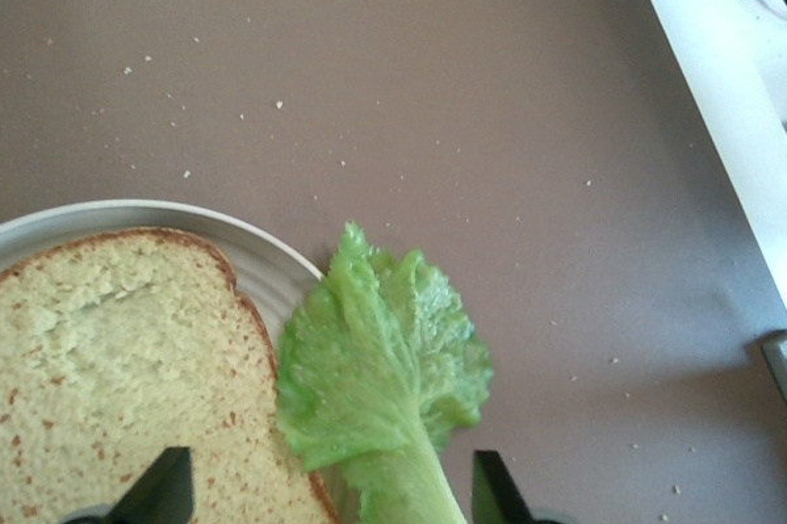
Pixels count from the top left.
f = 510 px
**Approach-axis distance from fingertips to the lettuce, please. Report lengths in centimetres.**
4.9 cm

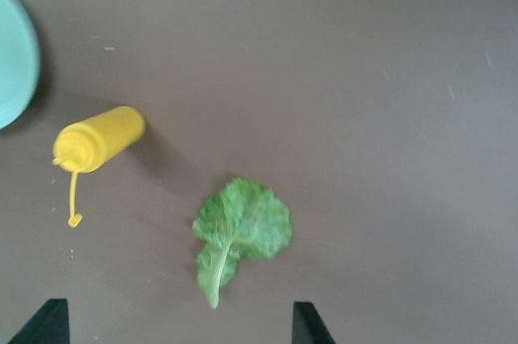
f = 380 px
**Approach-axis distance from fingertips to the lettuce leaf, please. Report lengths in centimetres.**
31.1 cm

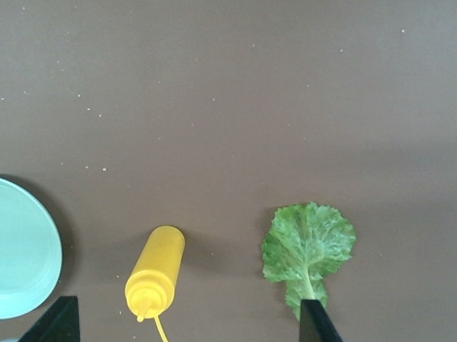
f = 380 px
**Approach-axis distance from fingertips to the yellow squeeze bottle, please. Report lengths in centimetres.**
17.6 cm

